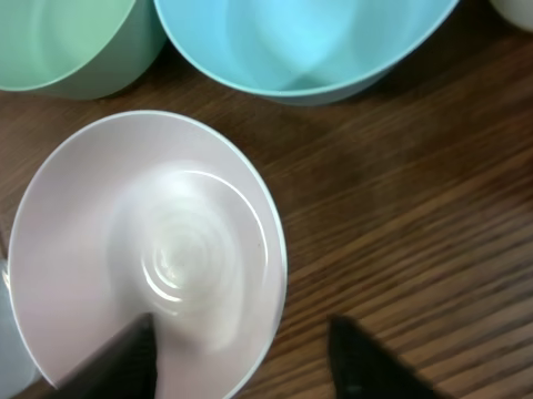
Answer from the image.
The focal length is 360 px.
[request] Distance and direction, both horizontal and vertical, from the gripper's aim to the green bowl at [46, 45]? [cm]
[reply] 12.2 cm to the left and 6.6 cm up should do it.
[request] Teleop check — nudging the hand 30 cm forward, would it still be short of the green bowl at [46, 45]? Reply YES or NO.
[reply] NO
